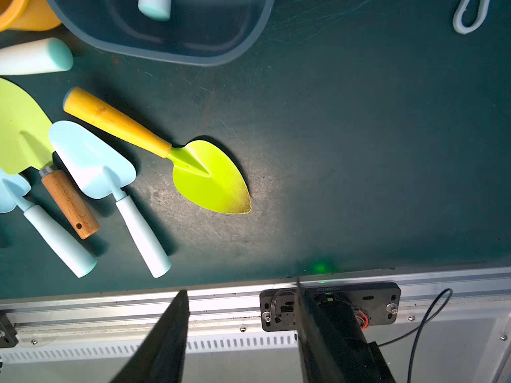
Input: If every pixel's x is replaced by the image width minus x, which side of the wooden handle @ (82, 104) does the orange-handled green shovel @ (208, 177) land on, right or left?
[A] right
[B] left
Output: [B]
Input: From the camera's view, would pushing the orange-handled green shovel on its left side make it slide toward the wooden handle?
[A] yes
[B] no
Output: [B]
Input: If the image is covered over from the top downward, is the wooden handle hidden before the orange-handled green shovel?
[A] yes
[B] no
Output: [A]
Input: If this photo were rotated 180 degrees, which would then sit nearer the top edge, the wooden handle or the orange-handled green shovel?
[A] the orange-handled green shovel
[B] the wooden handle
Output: [A]
